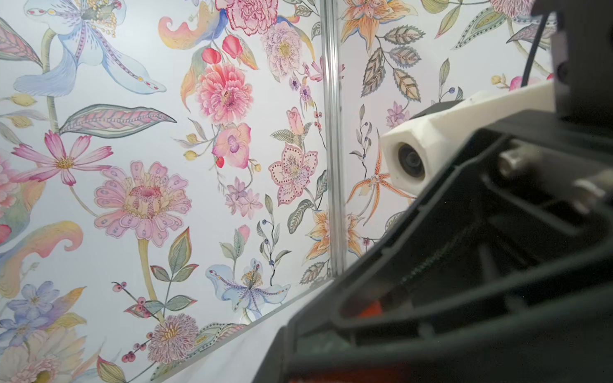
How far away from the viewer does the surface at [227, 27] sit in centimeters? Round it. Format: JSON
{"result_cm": 61}
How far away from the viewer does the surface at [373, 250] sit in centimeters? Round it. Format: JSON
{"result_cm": 8}
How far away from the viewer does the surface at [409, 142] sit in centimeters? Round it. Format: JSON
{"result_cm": 13}
